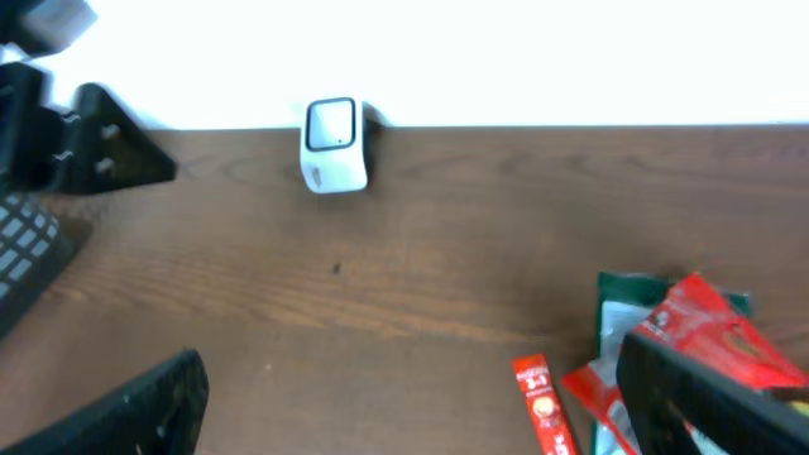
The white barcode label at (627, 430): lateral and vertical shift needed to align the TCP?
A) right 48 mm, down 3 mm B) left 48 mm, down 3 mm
A
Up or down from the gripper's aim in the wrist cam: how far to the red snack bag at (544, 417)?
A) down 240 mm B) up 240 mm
A
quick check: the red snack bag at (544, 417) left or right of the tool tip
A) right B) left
A
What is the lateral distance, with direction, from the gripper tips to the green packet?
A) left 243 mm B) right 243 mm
B
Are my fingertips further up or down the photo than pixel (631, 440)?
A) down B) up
B
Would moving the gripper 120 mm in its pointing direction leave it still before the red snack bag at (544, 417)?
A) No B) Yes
B
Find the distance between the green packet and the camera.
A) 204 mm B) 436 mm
B
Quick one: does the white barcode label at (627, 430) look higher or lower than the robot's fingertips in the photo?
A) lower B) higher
A
